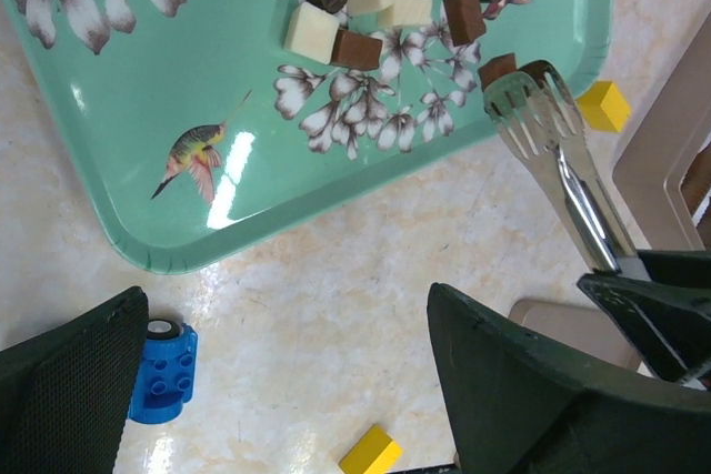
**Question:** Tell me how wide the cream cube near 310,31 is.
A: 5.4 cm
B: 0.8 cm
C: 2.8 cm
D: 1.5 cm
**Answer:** C

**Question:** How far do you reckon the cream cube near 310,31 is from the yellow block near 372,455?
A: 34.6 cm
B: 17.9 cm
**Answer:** A

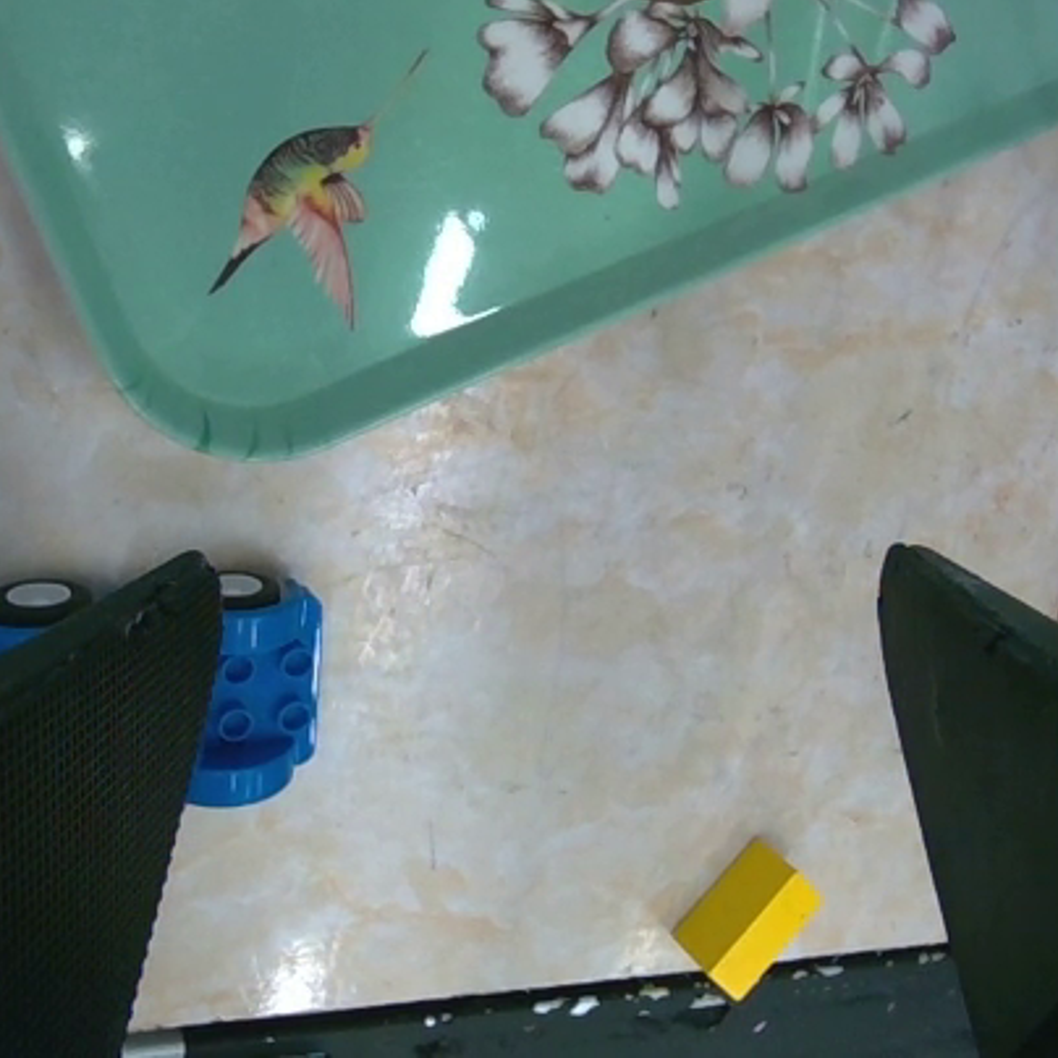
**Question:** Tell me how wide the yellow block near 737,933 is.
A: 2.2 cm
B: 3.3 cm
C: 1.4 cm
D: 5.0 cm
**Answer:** B

